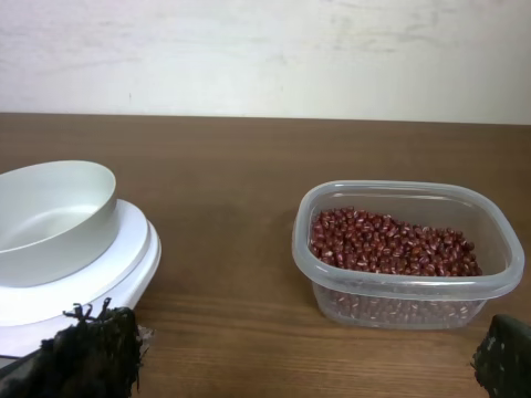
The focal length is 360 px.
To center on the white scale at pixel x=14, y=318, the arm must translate left.
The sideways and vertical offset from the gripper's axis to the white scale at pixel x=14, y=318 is 211 millimetres left and 109 millimetres down.
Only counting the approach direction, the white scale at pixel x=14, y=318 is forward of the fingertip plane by 118 millimetres.
